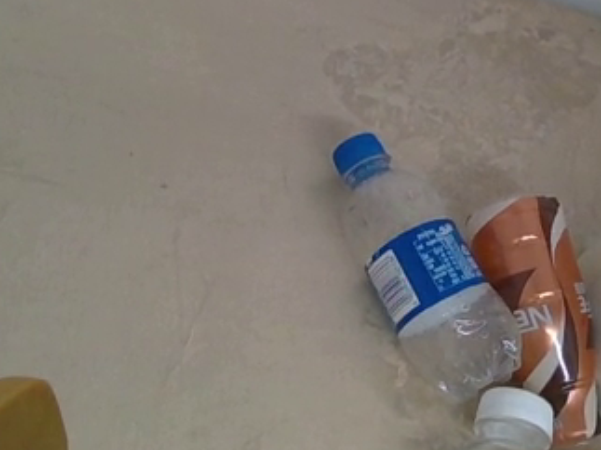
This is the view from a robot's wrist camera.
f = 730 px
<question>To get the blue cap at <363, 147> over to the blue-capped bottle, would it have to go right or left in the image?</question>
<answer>right</answer>
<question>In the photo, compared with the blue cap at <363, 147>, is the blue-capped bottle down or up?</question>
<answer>down</answer>
